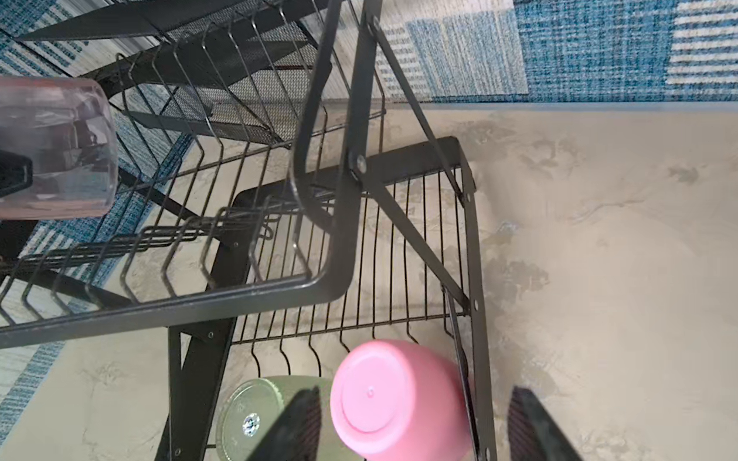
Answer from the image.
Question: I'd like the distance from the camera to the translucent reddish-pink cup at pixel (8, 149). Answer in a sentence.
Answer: The translucent reddish-pink cup at pixel (8, 149) appears at a camera distance of 0.240 metres.

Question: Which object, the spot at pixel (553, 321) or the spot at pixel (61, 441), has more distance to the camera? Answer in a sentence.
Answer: Comparing the spot at pixel (553, 321) with the spot at pixel (61, 441), the object at greater depth is the spot at pixel (61, 441).

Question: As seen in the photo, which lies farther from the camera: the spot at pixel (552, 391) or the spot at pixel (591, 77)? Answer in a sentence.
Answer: Depth comparison of the spot at pixel (552, 391) and the spot at pixel (591, 77): the farther is the spot at pixel (591, 77).

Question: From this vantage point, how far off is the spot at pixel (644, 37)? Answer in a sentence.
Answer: From the viewpoint of this photo, the spot at pixel (644, 37) is 0.334 metres away.

